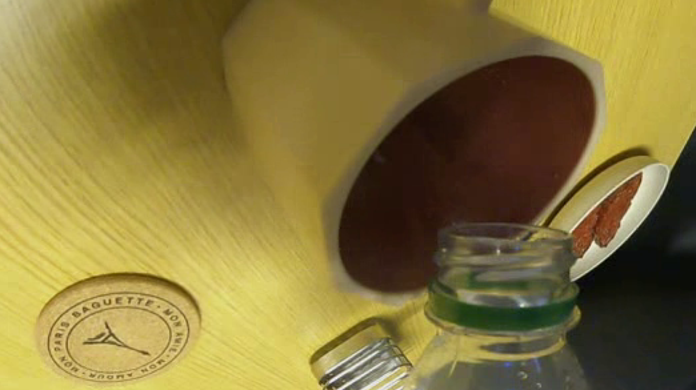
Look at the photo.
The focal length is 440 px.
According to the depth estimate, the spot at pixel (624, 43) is 27.8 cm from the camera.
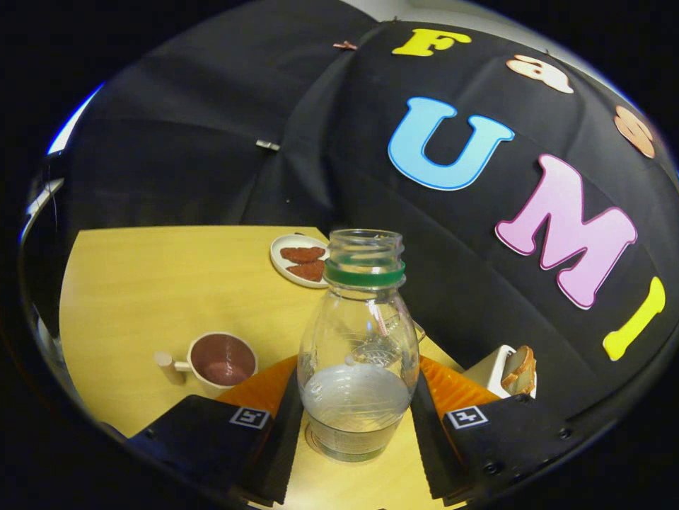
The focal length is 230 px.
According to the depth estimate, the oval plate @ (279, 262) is 56.3 cm from the camera.
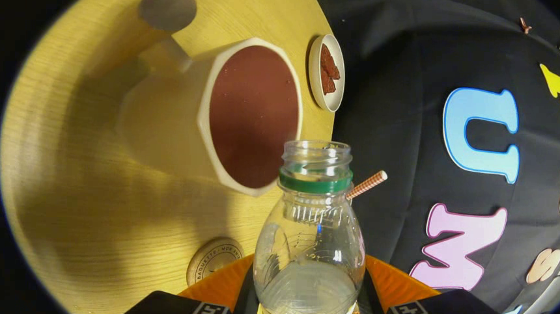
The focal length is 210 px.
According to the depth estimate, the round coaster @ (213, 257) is 20.2 cm from the camera.
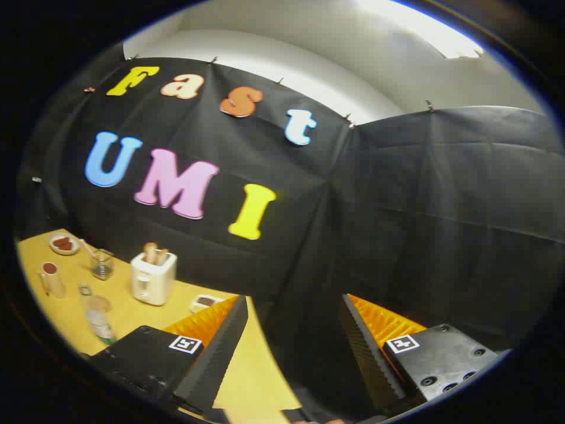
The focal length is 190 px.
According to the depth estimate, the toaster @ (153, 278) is 46.6 cm from the camera.
